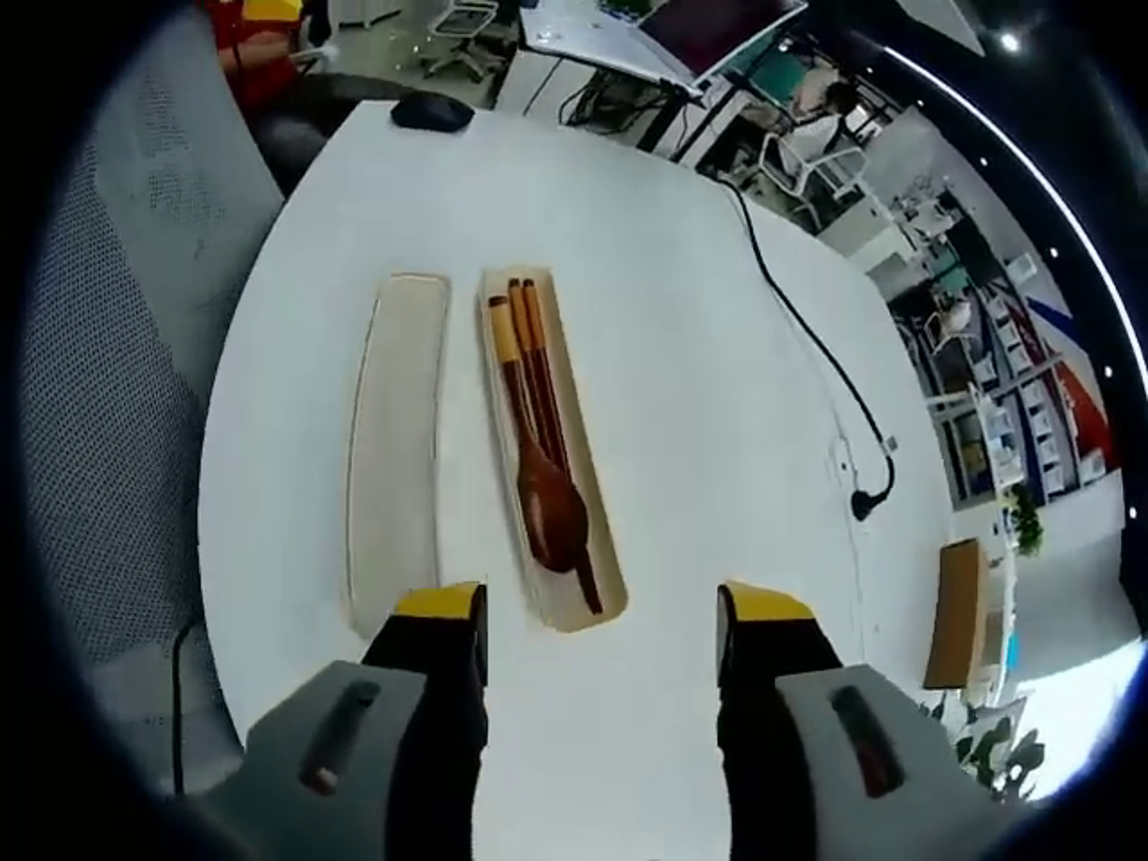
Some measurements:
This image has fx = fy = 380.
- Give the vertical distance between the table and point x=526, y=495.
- 0.016 meters
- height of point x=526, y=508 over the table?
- 0.016 meters
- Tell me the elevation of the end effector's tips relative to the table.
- 0.098 meters
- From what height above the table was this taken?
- 0.221 meters
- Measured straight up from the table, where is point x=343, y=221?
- 0.000 meters
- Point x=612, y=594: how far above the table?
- 0.017 meters
